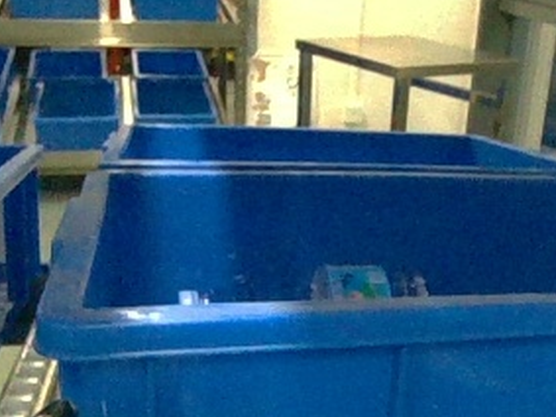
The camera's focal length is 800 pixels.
Is the camera closer to the point at (513, 313) than to the point at (531, 158)? (yes/no) yes
Which is farther out, the point at (148, 238) or the point at (311, 370)? point at (148, 238)
So how far away from us is the point at (197, 233) in this picture in metres? 0.647
How far is the point at (197, 233) to the point at (311, 370) in metres? 0.346
What's the z-distance of the point at (523, 372) from the camera in metres? 0.330
What distance is the point at (211, 278) from the camera at in metres? 0.656
How far is the point at (531, 158) away from the point at (148, 238) in metres? 0.454
